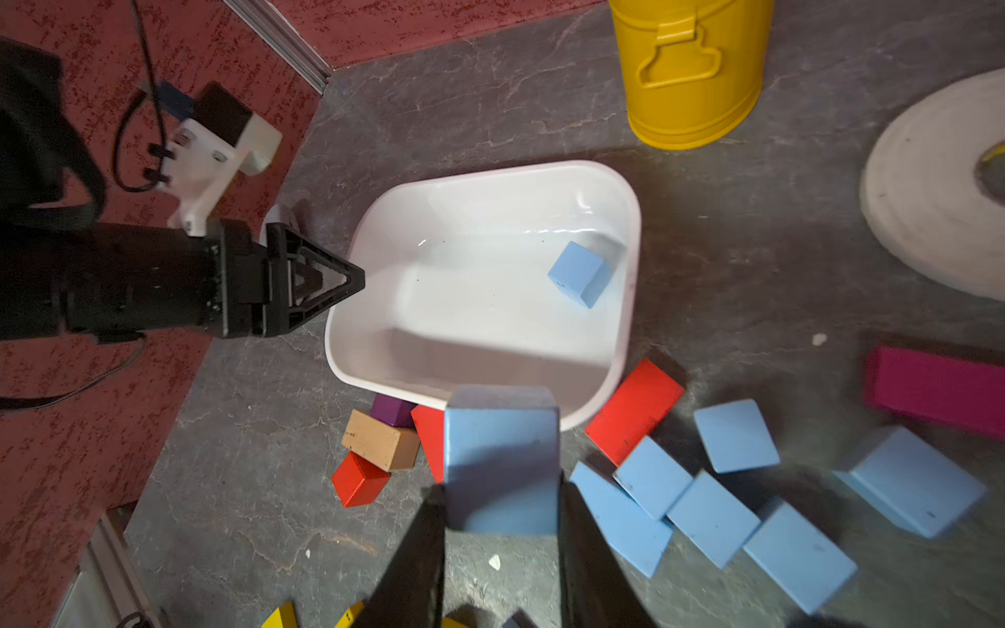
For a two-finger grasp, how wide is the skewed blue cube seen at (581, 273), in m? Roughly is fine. 0.04 metres
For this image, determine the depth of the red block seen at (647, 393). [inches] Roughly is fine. 9 inches
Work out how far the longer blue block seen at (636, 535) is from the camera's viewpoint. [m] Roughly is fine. 0.20 metres
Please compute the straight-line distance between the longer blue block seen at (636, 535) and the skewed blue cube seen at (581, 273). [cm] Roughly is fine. 15 centimetres
